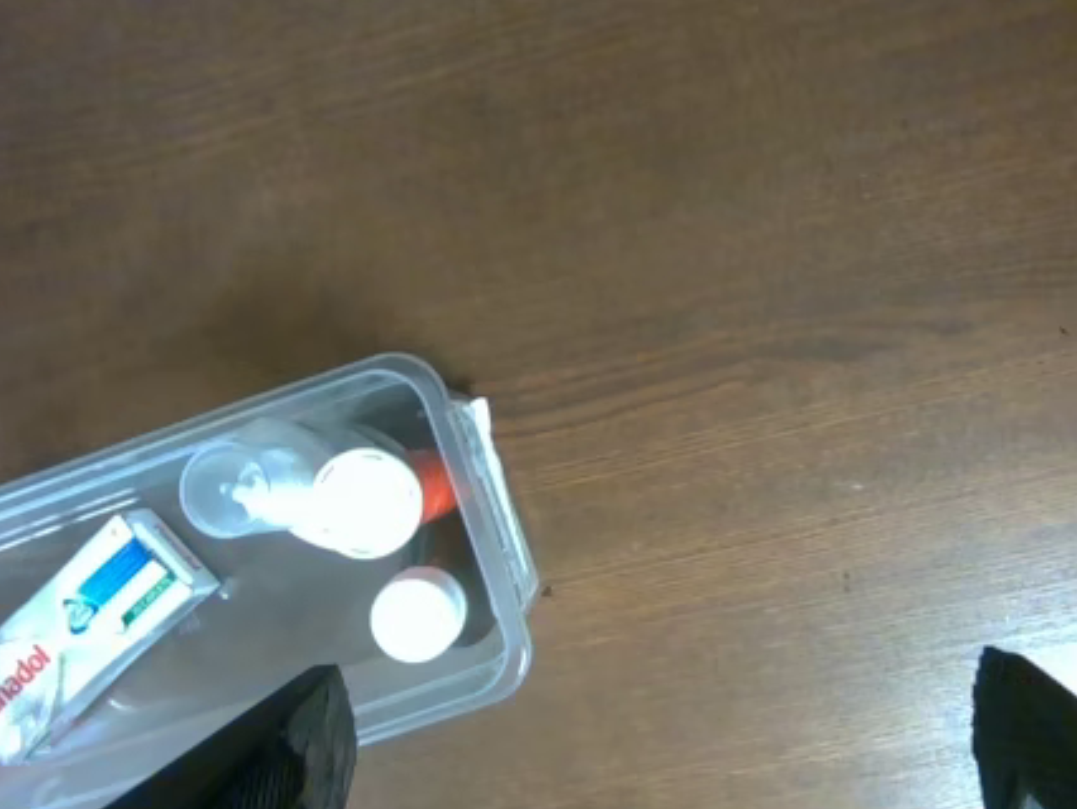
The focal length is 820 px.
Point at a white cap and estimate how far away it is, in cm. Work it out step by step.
Location: (420, 605)
Edge pixels: (383, 650), (454, 579)
Span in the image = sqrt((454 - 383)^2 + (650 - 579)^2) = 100 px
Actual span: about 3.5 cm
Distance from the camera = focal length * actual span / span in the image = 820 * 3.5 / 100 = 28.7 cm
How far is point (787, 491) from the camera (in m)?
0.39
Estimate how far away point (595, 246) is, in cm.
39.2
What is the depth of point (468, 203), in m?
0.40
